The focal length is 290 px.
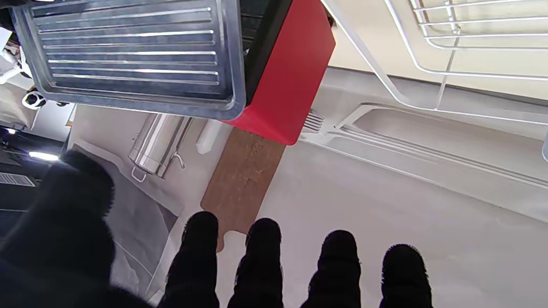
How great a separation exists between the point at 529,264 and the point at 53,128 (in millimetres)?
4893

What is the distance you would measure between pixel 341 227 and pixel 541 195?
0.960ft

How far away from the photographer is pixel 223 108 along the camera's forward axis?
0.633 ft

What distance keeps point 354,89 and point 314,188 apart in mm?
204

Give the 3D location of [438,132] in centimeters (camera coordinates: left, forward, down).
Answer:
(-27.8, 49.9, -3.7)

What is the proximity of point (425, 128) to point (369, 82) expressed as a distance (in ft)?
0.420

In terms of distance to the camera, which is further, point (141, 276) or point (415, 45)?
point (141, 276)

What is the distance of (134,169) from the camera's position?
81.4 cm

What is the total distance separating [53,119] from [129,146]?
3.971 metres

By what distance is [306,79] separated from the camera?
0.378m

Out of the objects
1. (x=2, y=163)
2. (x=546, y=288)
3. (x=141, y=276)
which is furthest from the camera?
(x=2, y=163)

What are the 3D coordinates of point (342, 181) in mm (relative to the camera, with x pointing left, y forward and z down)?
(-129, 552, 51)

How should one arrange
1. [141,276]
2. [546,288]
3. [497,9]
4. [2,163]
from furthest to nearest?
[2,163] → [141,276] → [546,288] → [497,9]

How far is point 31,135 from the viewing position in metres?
3.861

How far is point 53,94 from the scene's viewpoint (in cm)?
25.6

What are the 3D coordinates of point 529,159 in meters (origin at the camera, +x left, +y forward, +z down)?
(-0.380, 0.442, 0.008)

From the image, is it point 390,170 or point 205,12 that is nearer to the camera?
point 205,12

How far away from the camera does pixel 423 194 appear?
491mm

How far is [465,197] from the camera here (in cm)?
46.5

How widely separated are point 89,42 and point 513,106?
56.6 centimetres

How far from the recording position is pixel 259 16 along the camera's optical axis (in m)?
0.307

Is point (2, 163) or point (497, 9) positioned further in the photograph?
point (2, 163)

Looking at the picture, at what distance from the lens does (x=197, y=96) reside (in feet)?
0.657
